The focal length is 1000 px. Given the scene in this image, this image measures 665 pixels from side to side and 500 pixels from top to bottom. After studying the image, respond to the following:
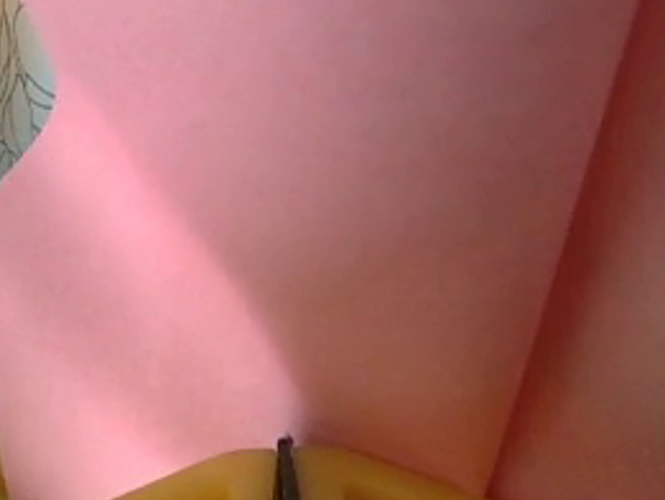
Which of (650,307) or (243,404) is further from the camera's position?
(243,404)

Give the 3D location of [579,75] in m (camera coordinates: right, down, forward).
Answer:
(0.016, -0.011, 0.063)

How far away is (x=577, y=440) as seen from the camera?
74 millimetres

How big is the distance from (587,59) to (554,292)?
0.68 inches

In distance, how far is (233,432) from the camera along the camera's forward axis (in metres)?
0.103

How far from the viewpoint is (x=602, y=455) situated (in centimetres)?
7.3

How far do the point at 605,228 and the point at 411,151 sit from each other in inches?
0.59

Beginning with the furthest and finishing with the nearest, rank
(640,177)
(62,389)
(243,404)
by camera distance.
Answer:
(62,389) > (243,404) > (640,177)

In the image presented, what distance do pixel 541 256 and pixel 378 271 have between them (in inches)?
0.56

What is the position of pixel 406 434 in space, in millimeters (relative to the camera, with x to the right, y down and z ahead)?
(6, 15, 86)

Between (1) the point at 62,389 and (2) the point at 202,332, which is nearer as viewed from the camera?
(2) the point at 202,332

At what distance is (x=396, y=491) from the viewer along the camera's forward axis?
0.272 ft

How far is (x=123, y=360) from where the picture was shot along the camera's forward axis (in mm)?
112

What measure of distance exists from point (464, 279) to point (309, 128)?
0.055ft

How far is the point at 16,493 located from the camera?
125 mm

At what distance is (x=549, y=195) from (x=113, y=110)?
0.160ft

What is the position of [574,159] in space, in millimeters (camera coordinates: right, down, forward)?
(16, -6, 66)

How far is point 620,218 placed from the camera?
6.5cm

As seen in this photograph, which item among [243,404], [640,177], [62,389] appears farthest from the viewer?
[62,389]

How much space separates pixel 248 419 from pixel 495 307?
34 millimetres

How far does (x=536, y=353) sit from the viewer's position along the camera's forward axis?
7.4cm

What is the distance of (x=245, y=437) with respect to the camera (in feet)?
0.332

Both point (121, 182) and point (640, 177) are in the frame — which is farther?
point (121, 182)
